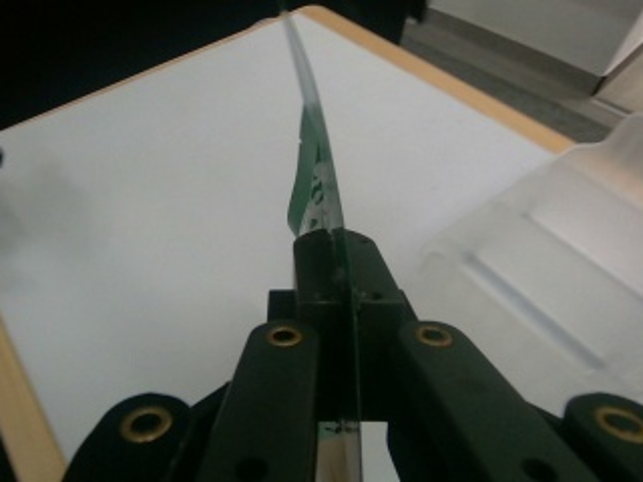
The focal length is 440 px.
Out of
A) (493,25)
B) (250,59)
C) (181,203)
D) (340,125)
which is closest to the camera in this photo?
(181,203)

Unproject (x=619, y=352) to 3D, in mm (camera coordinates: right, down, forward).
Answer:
(219, 82, 336)

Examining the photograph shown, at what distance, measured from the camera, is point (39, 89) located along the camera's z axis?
707 millimetres

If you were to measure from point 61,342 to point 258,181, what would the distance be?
21.9cm

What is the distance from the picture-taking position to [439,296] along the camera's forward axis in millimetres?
299

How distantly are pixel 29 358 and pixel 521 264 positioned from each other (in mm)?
400

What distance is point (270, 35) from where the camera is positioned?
58.3 centimetres

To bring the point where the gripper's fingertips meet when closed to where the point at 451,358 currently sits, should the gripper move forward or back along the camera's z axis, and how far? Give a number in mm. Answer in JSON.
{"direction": "back", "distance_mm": 46}

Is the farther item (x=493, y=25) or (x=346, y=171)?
(x=493, y=25)

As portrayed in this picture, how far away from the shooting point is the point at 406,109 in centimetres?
50.0

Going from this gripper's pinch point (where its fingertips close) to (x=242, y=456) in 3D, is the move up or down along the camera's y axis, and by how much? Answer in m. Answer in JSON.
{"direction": "down", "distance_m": 0.018}

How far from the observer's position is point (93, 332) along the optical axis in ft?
1.069

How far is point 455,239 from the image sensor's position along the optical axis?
0.366 m

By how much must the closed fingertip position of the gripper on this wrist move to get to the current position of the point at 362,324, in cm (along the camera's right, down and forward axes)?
(0.6, 0.9, -3.3)

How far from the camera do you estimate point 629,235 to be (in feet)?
1.260

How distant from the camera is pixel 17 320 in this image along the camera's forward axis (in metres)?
0.330

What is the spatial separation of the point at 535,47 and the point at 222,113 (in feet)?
5.144

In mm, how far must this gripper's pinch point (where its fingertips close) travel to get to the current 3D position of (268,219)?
291

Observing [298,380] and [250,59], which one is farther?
[250,59]

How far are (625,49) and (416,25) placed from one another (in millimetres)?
756

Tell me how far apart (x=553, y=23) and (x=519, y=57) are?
16.2 cm

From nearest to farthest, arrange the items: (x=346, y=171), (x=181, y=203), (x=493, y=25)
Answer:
(x=181, y=203) → (x=346, y=171) → (x=493, y=25)

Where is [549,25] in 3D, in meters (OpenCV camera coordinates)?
(0.792, -0.754, 1.567)

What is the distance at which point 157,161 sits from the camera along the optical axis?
0.436 meters

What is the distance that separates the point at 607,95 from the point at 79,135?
5.804 feet

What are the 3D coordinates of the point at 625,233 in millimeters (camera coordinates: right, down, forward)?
(257, -6, 386)

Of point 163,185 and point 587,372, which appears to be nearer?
point 587,372
